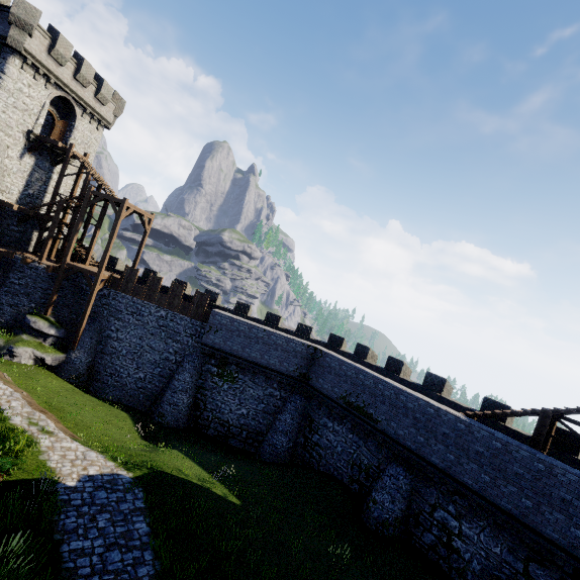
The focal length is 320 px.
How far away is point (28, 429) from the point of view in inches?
538

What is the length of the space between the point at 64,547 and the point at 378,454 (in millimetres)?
14452

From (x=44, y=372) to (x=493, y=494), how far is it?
90.1 feet

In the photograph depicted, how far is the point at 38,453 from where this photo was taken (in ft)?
42.2

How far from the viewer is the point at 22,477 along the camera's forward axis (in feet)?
37.3

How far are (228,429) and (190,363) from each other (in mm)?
5692

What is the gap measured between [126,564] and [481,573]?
45.4ft

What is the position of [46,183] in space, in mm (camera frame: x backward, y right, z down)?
(-28806, -21546, -9400)

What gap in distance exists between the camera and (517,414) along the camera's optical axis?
1424 cm

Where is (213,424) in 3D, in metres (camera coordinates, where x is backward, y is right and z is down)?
(-23.83, -5.67, 10.07)

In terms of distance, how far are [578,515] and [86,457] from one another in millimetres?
19101

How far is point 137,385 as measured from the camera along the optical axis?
2458cm

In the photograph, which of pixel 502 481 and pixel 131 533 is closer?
pixel 131 533

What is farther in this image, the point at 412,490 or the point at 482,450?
the point at 412,490

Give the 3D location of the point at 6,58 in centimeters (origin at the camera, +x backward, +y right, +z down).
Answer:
(-2330, -2017, -1646)

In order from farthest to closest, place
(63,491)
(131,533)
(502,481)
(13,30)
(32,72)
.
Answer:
(32,72), (13,30), (502,481), (63,491), (131,533)

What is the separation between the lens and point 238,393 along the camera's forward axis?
2377cm

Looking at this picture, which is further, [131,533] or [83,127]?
[83,127]

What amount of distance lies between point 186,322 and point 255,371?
6.44 metres

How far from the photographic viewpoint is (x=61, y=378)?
76.3ft

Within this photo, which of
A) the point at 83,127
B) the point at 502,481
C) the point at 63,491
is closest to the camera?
the point at 63,491

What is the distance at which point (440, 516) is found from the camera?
48.8 feet

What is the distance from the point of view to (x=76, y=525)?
10262 millimetres
